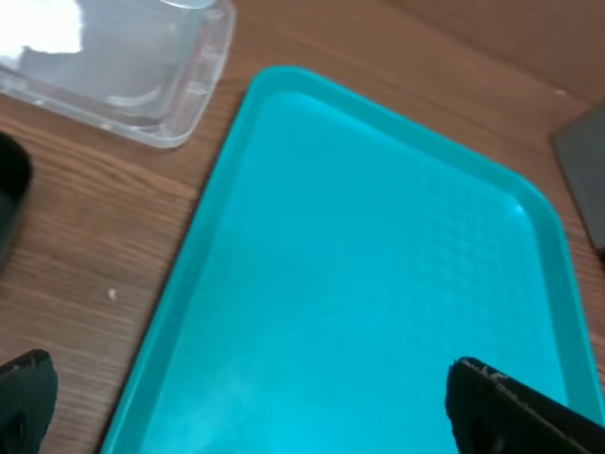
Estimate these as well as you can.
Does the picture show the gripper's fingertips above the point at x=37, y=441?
Yes
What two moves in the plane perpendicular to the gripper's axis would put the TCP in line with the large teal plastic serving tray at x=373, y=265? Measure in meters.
Right 0.084 metres / down 0.077 metres
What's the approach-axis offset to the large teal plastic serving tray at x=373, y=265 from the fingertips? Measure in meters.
0.174 metres
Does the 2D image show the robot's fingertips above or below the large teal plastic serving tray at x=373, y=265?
Below
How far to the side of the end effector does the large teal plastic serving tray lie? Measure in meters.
Right 0.084 metres
